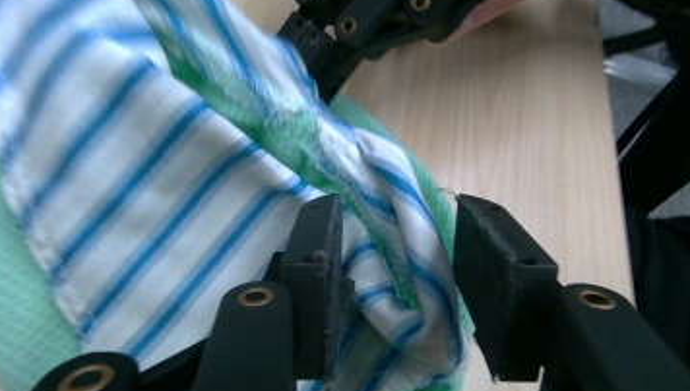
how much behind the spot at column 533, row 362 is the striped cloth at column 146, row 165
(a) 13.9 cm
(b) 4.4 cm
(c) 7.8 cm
(b) 4.4 cm
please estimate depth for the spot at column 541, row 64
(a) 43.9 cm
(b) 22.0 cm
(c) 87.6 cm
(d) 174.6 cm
(b) 22.0 cm
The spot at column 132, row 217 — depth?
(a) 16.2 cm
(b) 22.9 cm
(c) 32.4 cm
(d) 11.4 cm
(d) 11.4 cm
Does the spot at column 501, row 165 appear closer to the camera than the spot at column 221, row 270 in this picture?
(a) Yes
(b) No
(b) No
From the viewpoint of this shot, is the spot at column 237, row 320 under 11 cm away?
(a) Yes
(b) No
(a) Yes
